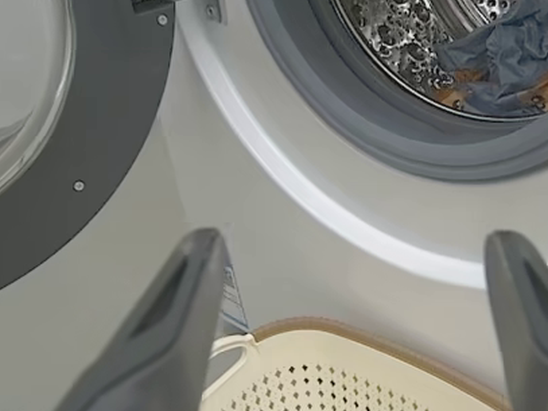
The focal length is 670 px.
Q1. Depth estimate for the blue printed clothes seen at <515, 62>, please. [centimeters] Number only.
A1. 54.6

Q2. farther from camera: the spot at pixel <326, 369> than the spot at pixel <61, 330>? (yes/no)
A2. No.

Q3. I want to know how far the spot at pixel <123, 41> is from the camera. [centimeters] Number only.
A3. 49.6

Q4. Distance of the blue printed clothes seen at <515, 62> relative to the spot at pixel <61, 330> in centimeters? Number only.
A4. 60.2

Q5. please estimate depth for the spot at pixel <214, 121>
[centimeters] Number only.
A5. 58.0

